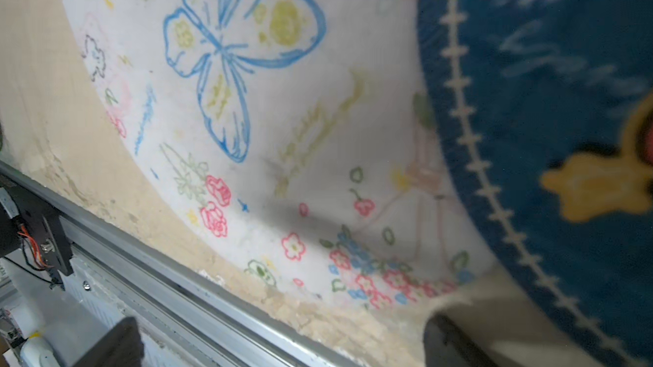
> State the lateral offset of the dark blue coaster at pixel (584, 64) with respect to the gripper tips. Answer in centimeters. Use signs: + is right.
5.0
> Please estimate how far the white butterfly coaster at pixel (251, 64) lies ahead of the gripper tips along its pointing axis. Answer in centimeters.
3.7
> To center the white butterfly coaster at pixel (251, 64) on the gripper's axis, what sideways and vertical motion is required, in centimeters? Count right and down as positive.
(-1.0, -6.6)
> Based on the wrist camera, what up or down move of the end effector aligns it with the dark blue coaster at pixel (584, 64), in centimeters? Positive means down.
-7.5
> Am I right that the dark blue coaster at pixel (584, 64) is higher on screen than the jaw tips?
yes
